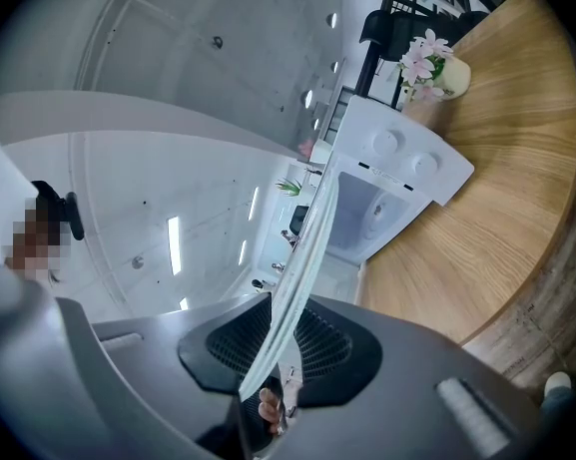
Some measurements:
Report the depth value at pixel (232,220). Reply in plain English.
4.80 m or so.
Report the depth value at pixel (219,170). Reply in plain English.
3.37 m or so.
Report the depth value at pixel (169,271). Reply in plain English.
3.09 m or so.
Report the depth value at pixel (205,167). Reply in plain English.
2.93 m or so.
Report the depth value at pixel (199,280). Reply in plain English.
4.36 m or so.
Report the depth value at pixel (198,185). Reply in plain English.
2.98 m or so.
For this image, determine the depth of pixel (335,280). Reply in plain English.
About 0.46 m from the camera.
